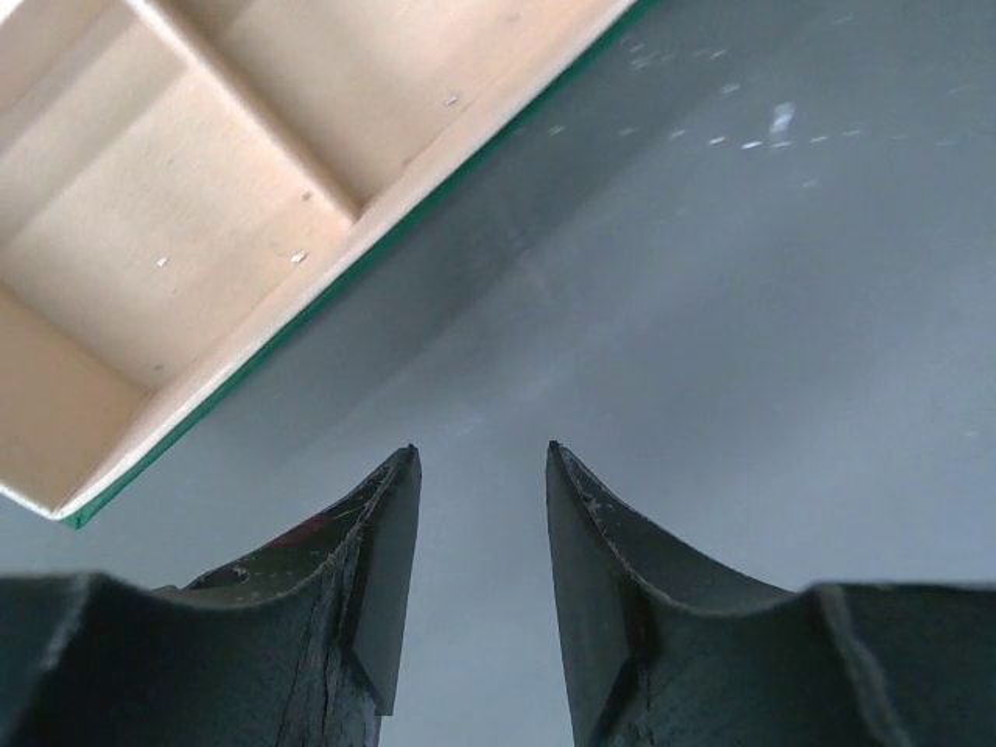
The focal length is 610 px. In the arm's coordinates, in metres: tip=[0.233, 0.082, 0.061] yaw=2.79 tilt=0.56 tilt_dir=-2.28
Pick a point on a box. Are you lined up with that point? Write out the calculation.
Box: pixel (209, 156)
Going straight down, the gripper lands at: (451, 388)
Offset right in the image ~ -0.062 m
Offset up in the image ~ 0.069 m
Image right, in the arm's axes = (cos(yaw), sin(yaw)) = (cos(2.79), sin(2.79)) = (-0.939, 0.344)
Image up, in the arm's axes = (-sin(yaw), cos(yaw)) = (-0.344, -0.939)
Move = offset right * image right + offset up * image up = -0.062 * (-0.939, 0.344) + 0.069 * (-0.344, -0.939) = (0.034, -0.086) m
Goal = tip + move = (0.233, 0.082) + (0.034, -0.086) = (0.267, -0.004) m
Length of the move = sqrt(0.034**2 + (-0.086)**2) = 0.092 m
Lined up (within 0.02 m)? 0.092 >= 0.02, so no
